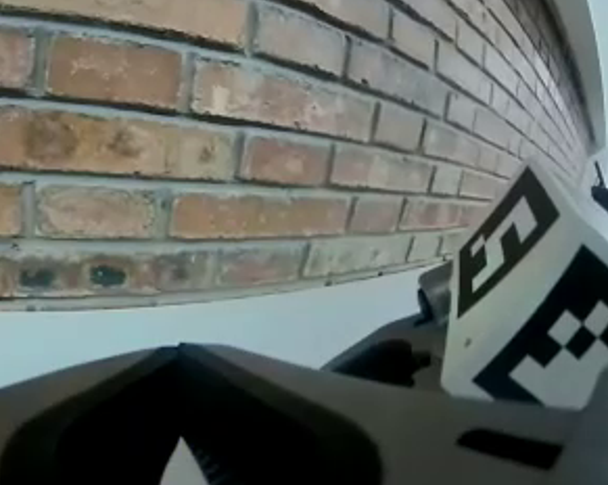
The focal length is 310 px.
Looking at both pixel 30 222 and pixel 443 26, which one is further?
pixel 443 26

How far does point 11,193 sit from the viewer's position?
0.528 ft

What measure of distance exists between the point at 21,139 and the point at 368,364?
0.287m

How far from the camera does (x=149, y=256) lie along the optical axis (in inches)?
10.32

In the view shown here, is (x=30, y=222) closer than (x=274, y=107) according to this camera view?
Yes

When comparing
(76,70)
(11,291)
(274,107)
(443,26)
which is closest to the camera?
(76,70)

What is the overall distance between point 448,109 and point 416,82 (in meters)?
0.110

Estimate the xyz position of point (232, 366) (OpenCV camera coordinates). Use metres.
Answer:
(-0.019, 0.037, 0.092)

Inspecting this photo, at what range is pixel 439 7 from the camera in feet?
1.326

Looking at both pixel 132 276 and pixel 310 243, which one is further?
pixel 310 243

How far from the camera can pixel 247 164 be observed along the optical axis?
11.43 inches

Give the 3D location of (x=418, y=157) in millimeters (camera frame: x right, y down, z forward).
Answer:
(175, -119, 484)

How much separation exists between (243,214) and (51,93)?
20.7cm

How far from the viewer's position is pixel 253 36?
0.793 ft

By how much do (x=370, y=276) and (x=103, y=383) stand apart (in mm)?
479

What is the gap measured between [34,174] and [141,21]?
145mm

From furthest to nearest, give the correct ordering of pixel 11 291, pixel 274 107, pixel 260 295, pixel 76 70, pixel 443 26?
pixel 443 26
pixel 260 295
pixel 274 107
pixel 11 291
pixel 76 70

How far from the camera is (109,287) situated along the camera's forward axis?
248mm

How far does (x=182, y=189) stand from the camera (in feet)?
0.842

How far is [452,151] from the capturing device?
55.2 cm

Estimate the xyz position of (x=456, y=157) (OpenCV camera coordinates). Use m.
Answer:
(0.275, -0.138, 0.570)

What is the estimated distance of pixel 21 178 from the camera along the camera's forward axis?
0.534ft
